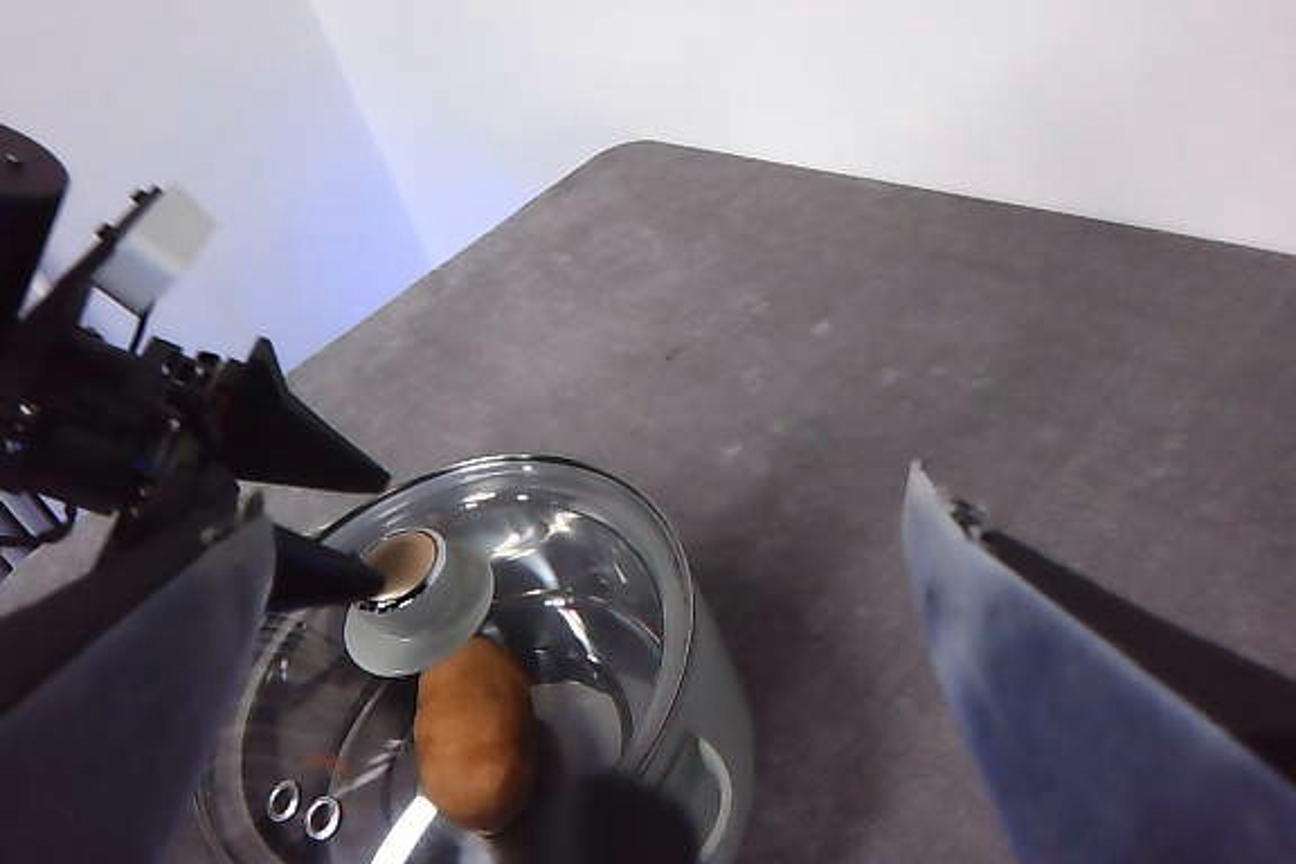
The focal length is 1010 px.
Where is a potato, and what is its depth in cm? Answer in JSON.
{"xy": [473, 696], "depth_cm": 47.4}
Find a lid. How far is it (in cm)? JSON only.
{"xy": [313, 784], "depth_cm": 49.2}
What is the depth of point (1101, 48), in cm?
71.1
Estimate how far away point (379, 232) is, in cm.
168.8
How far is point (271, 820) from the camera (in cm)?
44.6
